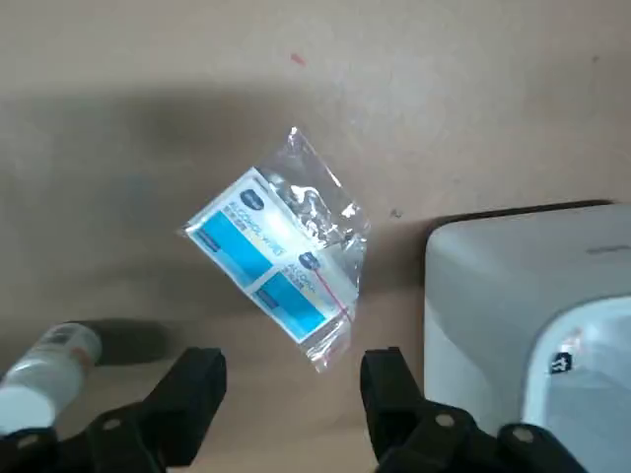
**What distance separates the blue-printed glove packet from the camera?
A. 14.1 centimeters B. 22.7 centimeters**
B. 22.7 centimeters

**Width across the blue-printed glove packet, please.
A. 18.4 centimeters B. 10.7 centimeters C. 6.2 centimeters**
B. 10.7 centimeters

